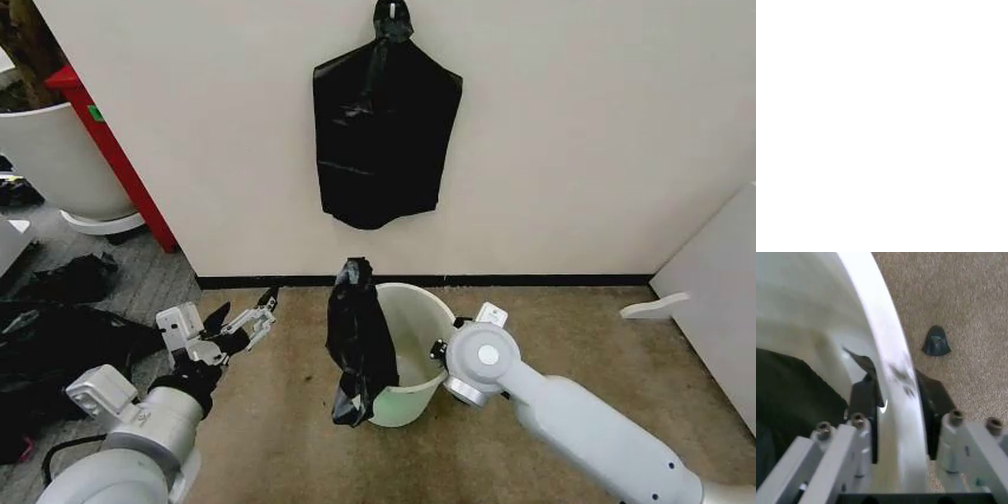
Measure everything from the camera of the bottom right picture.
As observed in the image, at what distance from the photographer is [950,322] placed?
1.025 feet

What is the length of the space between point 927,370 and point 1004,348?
0.130 m

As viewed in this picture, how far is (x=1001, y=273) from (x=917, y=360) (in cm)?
17.5

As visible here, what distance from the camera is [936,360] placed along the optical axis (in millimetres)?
316

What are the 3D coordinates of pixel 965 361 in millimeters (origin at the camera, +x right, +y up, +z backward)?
(146, 22, -311)

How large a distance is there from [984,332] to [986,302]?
38 millimetres

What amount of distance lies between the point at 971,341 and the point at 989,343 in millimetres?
28

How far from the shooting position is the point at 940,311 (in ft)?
1.031

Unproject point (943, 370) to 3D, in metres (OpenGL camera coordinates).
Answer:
(0.109, 0.010, -0.315)

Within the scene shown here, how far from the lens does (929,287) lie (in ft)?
1.037

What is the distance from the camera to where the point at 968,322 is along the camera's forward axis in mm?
309

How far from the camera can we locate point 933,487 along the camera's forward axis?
12.66 inches

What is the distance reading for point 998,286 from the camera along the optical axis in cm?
30.2

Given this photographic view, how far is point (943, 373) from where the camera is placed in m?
0.315

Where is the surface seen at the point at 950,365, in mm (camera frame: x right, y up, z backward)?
(122, 17, -314)

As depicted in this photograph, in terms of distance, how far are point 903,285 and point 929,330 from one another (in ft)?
0.259

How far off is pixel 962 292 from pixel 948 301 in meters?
0.025

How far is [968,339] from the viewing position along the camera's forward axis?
1.016 feet
